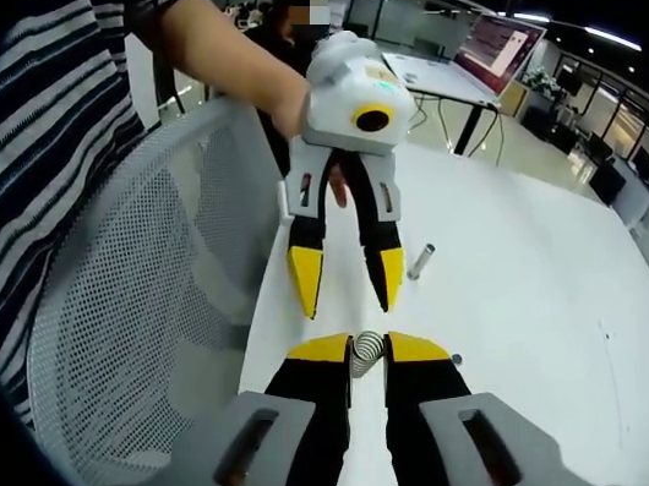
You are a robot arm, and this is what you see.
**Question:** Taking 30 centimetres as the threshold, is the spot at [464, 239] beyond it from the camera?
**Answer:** yes

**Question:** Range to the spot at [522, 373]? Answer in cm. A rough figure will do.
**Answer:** 22 centimetres

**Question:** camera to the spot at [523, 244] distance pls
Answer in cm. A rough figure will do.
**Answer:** 37 centimetres

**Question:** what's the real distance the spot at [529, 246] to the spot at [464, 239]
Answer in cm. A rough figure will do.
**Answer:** 15 centimetres

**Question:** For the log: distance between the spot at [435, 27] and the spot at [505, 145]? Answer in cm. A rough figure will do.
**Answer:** 336 centimetres

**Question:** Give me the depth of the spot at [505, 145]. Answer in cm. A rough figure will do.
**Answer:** 259 centimetres

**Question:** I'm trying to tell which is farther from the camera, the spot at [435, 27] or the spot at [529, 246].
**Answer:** the spot at [435, 27]

